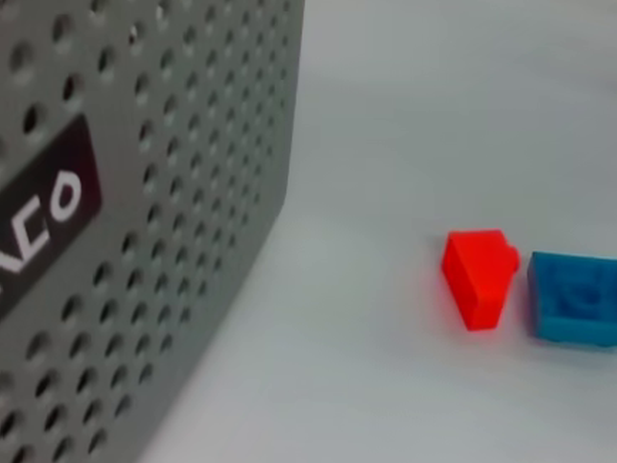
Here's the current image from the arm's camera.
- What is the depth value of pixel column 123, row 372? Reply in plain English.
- Close to 19.2 cm.
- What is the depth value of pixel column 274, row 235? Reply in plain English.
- Close to 30.5 cm.
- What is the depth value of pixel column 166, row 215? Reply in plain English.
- Close to 19.0 cm.
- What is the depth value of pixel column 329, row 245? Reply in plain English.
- Close to 30.3 cm.
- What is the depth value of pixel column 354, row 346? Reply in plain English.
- Close to 26.7 cm.
